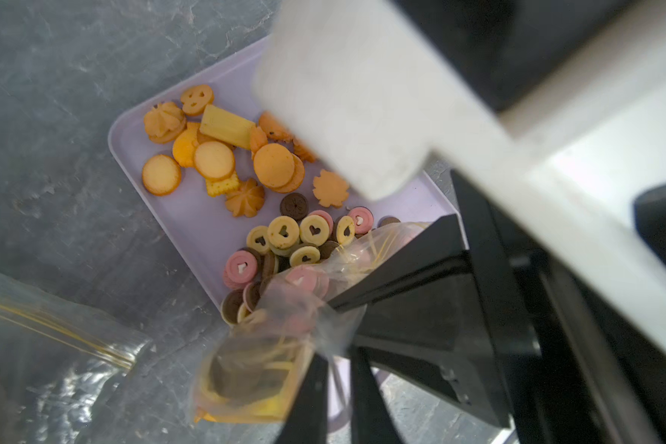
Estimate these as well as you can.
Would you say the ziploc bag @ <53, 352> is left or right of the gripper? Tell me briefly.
Left, judging by the image.
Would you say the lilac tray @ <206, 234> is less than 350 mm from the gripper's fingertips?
yes
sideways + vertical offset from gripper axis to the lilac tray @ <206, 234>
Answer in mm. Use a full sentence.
The gripper should go 140 mm to the left and 48 mm down.
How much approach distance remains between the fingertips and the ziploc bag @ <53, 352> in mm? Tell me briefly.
92 mm.
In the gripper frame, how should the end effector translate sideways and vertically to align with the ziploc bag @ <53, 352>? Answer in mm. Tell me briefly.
Shift 258 mm to the left and 117 mm down.
